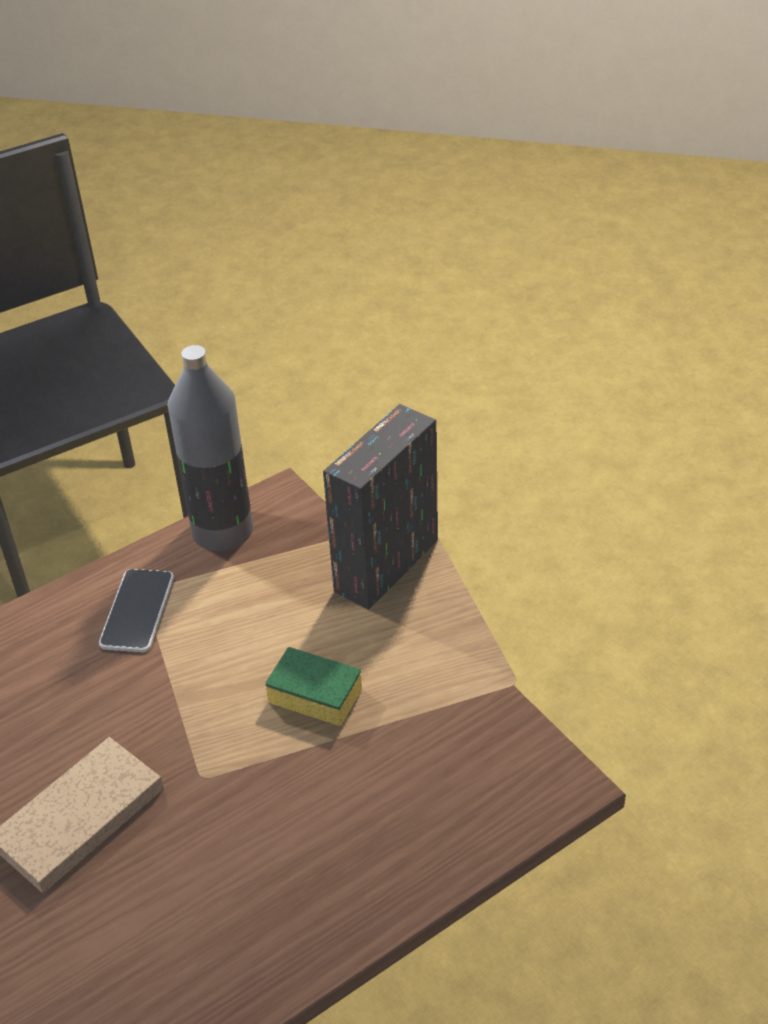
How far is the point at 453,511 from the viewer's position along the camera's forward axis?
3070 mm

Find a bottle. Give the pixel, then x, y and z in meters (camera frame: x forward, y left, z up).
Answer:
(210, 455), at (1.773, 0.228, 0.074)

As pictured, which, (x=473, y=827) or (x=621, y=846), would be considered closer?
(x=473, y=827)

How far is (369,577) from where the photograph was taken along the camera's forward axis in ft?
5.784

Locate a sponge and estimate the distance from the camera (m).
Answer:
[314, 686], 1.658 m

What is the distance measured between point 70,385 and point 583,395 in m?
1.300

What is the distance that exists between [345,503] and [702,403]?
1.849 meters

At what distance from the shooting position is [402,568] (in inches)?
72.15

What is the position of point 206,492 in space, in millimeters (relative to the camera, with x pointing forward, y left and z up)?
(1817, 239, 26)

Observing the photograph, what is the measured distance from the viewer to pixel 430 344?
3.538 meters

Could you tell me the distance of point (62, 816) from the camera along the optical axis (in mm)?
1550

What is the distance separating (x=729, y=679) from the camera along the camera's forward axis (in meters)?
2.686

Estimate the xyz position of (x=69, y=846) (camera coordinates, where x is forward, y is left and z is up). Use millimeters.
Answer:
(1520, 354, -376)

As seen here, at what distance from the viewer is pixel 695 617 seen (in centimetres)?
280.9

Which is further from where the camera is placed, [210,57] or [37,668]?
[210,57]

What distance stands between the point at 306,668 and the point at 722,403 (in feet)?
6.355

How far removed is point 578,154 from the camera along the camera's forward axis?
424.1 cm

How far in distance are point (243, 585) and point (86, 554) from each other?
126.2 cm

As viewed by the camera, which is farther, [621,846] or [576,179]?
[576,179]
